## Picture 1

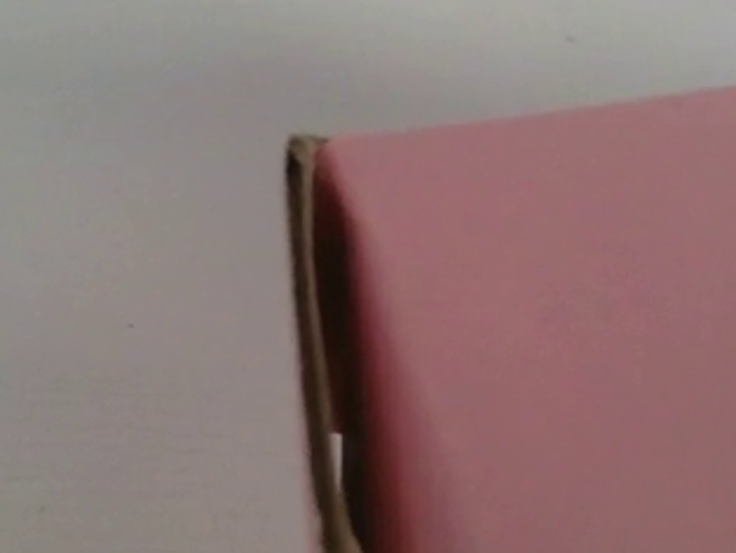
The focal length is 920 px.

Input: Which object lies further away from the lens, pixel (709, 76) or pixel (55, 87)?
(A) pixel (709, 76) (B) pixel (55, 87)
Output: A
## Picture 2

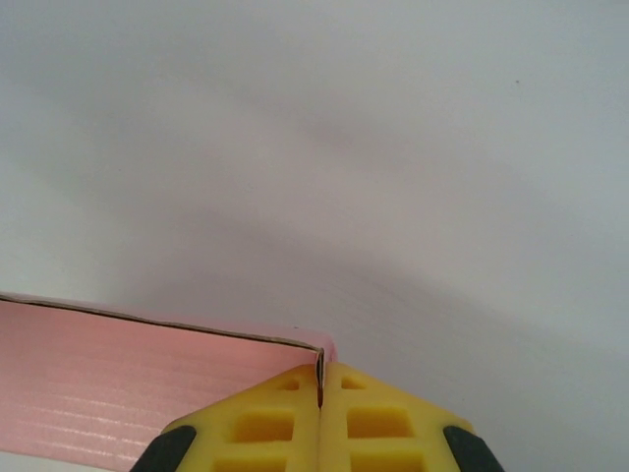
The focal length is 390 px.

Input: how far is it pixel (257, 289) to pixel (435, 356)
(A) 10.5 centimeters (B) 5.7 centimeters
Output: A
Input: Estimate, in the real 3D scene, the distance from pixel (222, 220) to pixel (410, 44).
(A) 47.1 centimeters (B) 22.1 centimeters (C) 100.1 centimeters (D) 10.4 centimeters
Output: B
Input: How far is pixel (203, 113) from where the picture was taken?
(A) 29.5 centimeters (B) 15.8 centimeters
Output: A
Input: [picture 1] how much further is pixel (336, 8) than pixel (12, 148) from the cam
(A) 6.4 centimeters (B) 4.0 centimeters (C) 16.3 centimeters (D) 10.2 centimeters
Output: A
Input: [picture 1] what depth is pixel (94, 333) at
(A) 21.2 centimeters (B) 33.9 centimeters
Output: A
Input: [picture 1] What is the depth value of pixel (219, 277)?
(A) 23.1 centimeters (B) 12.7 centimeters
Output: A
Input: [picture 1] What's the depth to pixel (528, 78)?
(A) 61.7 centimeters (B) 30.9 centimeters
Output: B
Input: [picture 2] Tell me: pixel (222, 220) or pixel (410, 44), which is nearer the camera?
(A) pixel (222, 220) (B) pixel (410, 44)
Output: A
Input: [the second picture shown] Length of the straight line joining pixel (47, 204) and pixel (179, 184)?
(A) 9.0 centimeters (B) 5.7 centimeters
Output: A
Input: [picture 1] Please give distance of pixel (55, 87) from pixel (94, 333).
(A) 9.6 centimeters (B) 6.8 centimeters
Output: B
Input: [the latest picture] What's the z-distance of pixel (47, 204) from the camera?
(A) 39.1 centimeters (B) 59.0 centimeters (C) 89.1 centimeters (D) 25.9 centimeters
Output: D
